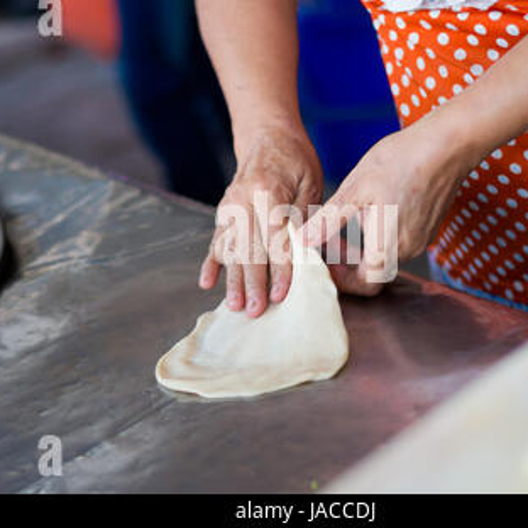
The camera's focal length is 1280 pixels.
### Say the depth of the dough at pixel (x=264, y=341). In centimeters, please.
About 109.0cm.

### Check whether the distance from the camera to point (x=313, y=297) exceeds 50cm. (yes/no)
Yes.

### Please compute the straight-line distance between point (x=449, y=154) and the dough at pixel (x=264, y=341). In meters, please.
About 0.222m.

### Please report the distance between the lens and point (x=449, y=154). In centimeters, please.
About 105.7cm.

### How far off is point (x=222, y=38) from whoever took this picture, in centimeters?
About 130.1cm.

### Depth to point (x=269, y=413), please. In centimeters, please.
About 98.3cm.

